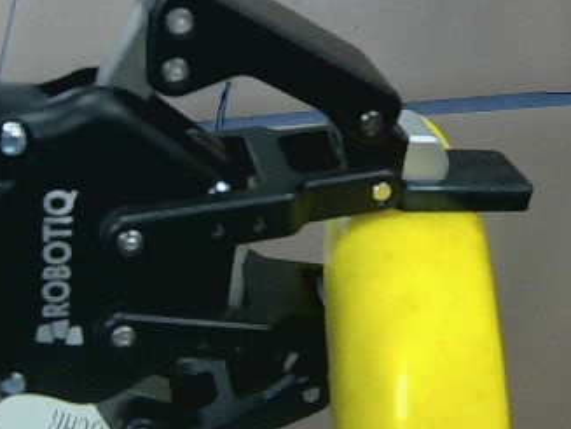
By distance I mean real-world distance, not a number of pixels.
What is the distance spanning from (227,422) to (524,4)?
365 mm

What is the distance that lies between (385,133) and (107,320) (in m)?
0.075

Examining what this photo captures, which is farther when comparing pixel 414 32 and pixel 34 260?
pixel 414 32

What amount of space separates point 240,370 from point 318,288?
3.0 centimetres

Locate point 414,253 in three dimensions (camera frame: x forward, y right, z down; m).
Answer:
(0.193, 0.031, 0.009)

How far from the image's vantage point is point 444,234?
19.6cm

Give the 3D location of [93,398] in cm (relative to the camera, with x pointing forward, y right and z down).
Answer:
(19.4, -4.4, 4.3)

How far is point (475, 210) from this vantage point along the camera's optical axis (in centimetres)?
19.9

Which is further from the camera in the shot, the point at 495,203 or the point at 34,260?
the point at 495,203

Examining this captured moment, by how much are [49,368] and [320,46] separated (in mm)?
94

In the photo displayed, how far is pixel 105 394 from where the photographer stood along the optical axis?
0.636ft

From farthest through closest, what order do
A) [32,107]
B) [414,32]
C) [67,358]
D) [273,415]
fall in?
[414,32], [273,415], [67,358], [32,107]

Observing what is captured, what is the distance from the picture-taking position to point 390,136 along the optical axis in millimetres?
190

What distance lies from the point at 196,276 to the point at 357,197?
0.135ft

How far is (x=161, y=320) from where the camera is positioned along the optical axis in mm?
184

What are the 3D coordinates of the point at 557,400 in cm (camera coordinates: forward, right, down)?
(42.5, 14.5, 9.9)

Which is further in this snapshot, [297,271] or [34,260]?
[297,271]

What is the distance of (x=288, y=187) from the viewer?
18.1 centimetres

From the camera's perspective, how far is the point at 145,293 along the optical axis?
18.2 cm

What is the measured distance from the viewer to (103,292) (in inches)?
7.08

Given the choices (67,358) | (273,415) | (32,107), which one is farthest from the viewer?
(273,415)

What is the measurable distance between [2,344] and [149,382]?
4.5cm

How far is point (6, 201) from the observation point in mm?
168
